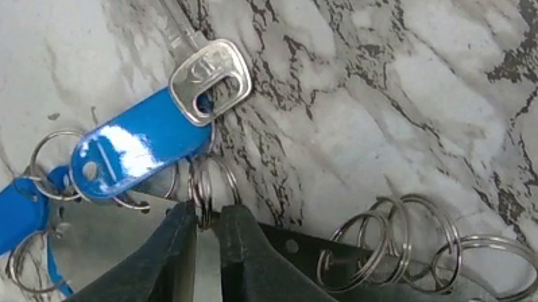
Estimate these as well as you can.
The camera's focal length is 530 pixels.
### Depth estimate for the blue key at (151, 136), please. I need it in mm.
158 mm

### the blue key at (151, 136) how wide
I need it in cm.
2.1 cm

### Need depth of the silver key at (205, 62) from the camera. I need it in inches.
6.1 in

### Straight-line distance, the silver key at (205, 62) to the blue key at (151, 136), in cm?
2.7 cm

